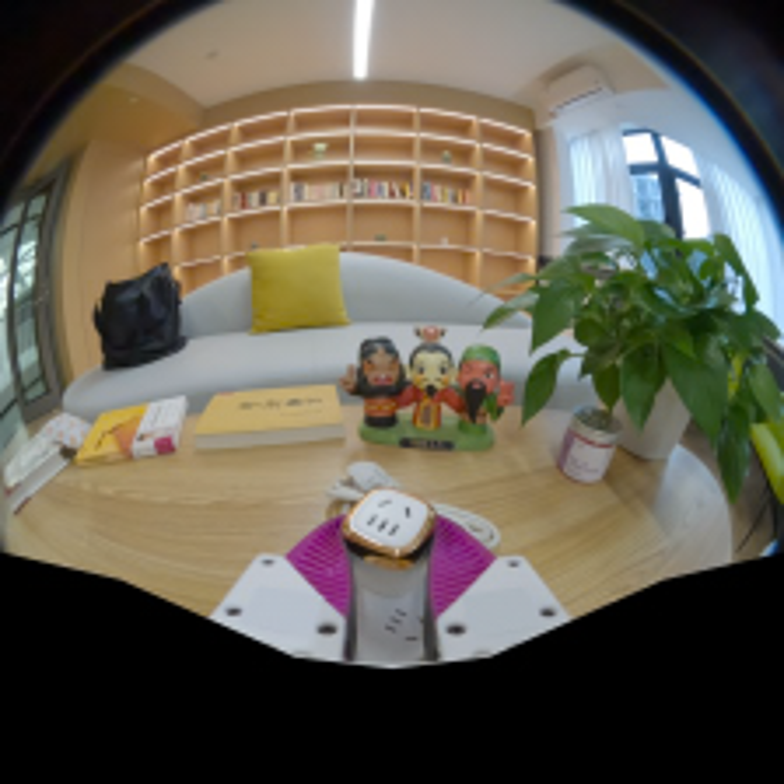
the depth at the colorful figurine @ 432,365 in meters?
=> 0.355 m
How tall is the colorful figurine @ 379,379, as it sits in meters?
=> 0.115 m
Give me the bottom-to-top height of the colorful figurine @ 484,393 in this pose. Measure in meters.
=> 0.112 m
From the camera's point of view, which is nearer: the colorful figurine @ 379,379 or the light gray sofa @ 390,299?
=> The colorful figurine
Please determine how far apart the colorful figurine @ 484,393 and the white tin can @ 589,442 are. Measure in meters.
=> 0.138 m
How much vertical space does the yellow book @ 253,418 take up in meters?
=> 0.026 m
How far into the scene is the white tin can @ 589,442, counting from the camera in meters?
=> 0.281 m
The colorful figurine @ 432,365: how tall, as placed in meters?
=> 0.122 m
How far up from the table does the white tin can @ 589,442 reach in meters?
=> 0.069 m
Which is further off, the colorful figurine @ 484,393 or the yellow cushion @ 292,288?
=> The yellow cushion
